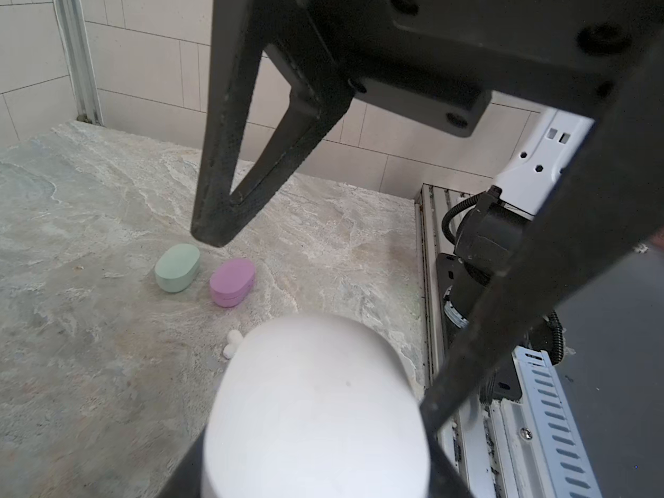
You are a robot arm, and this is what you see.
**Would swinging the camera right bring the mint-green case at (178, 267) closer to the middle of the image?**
No.

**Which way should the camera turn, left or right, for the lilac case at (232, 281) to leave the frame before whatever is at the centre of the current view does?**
Right.

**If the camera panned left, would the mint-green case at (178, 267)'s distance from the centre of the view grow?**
No.

